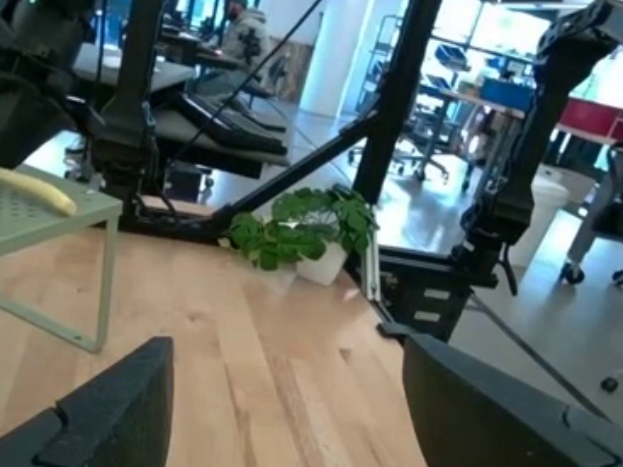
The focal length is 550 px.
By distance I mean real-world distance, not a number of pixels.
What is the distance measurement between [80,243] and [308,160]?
0.345 metres

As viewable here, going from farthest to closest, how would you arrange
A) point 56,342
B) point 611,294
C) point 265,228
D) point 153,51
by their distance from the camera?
point 611,294 > point 265,228 > point 153,51 > point 56,342

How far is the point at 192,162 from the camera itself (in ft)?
3.840

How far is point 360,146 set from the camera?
0.865 meters

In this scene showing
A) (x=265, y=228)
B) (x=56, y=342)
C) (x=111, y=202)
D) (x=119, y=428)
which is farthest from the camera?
(x=265, y=228)

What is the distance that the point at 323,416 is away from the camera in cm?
50.7

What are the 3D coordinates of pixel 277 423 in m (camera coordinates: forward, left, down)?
(0.479, 0.031, 0.168)

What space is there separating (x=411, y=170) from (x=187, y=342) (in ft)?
16.421

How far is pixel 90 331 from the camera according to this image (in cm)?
51.7

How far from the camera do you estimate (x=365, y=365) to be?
2.023ft

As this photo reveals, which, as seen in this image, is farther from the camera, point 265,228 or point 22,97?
point 265,228

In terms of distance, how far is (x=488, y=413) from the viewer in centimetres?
7.9

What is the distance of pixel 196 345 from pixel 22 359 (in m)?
0.169

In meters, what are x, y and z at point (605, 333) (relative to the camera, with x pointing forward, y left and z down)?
(3.319, -1.641, 0.571)

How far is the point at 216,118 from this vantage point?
1.200 meters

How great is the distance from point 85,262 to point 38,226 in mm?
303

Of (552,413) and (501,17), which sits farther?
(501,17)

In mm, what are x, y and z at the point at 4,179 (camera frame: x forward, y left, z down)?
(398, 237, -43)

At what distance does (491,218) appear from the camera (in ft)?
3.052

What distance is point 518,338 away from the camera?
2.905 m

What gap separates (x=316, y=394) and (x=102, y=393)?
1.583 ft

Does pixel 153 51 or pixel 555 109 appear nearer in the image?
pixel 153 51

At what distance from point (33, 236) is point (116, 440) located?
1.086ft
